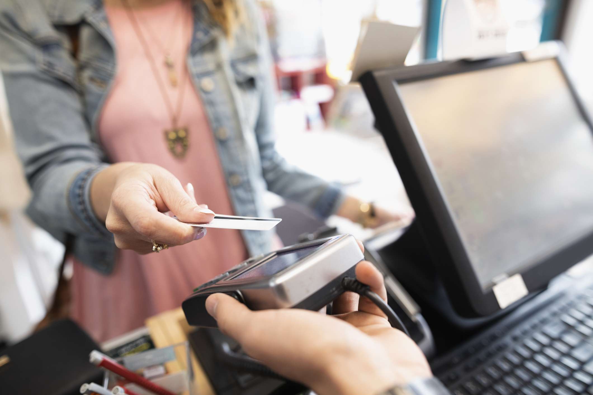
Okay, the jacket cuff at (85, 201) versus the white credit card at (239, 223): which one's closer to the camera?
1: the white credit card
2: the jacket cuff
1: the white credit card

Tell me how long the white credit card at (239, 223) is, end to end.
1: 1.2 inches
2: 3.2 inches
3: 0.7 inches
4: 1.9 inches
2: 3.2 inches

